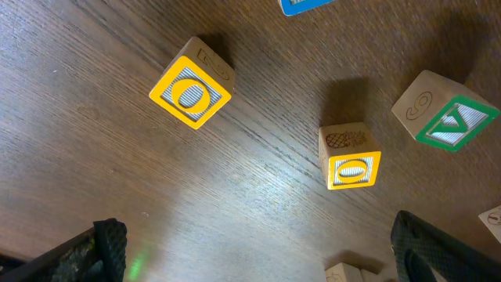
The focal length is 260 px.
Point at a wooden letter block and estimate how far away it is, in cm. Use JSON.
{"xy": [348, 150], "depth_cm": 14.9}
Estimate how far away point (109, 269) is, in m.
0.08
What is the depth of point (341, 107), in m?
0.16
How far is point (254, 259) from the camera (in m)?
0.29
